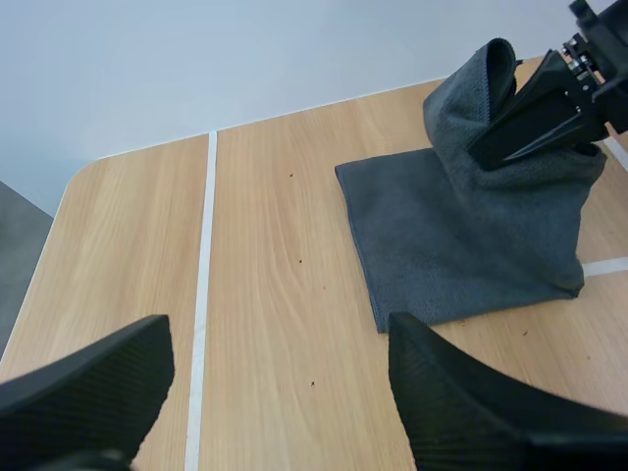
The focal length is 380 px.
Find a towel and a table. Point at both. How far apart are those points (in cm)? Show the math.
Towel: pixel (461, 236), depth ~ 35.3 cm
Table: pixel (83, 181), depth ~ 52.8 cm
Offset across the image ~ 46.8 cm
Depth offset = 52.8 - 35.3 = 17.5 cm
Total distance = sqrt(offset across the image**2 + depth offset**2) = sqrt(46.8**2 + 17.5**2) = 50.0 cm
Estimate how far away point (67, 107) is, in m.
0.48
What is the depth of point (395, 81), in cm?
50.2
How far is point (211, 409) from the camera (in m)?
0.32
